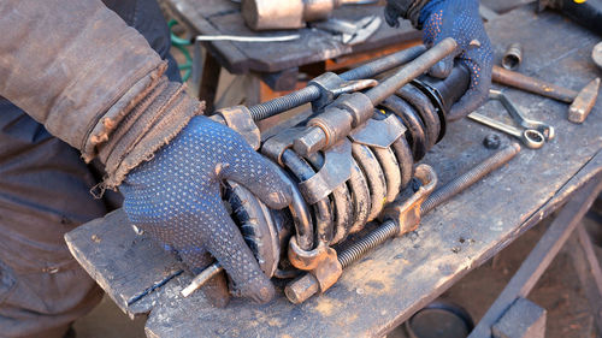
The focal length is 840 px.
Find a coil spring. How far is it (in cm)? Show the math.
Location: (361, 183)
Edges: (255, 255), (438, 113)
Span in the image = √((438 − 255)² + (255 − 113)²) = 232 px
Physical span ≈ 26.2 cm
Depth = focal length × physical span ÷ span in the image = 840 × 26.2 ÷ 232 = 94.9 cm
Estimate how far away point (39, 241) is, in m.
1.170
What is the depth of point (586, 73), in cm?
129.0
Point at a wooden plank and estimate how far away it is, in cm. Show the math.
Location: (122, 260)
Edges: (77, 227), (159, 286)
Span in the image = √((159 − 77)² + (286 − 227)²) = 101 px
Physical span ≈ 11.7 cm
Depth = focal length × physical span ÷ span in the image = 840 × 11.7 ÷ 101 = 97.3 cm
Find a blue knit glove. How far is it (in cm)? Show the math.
Location: (199, 201)
Edges: (172, 141), (259, 302)
Span in the image = √((259 − 172)² + (302 − 141)²) = 183 px
Physical span ≈ 18.6 cm
Depth = focal length × physical span ÷ span in the image = 840 × 18.6 ÷ 183 = 85.4 cm
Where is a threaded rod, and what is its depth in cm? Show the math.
Location: (430, 203)
Edges: (338, 261), (519, 146)
Span in the image = √((519 − 338)² + (261 − 146)²) = 214 px
Physical span ≈ 26.2 cm
Depth = focal length × physical span ÷ span in the image = 840 × 26.2 ÷ 214 = 102.8 cm
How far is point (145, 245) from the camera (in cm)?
99.6
